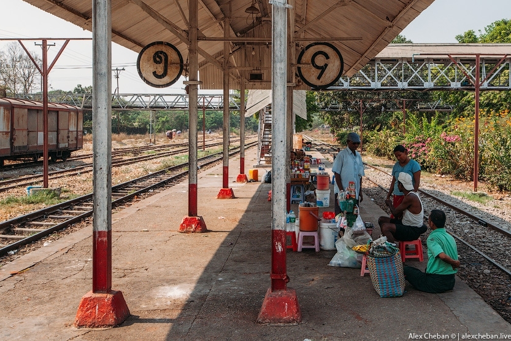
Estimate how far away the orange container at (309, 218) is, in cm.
748.4
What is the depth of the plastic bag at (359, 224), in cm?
657.8
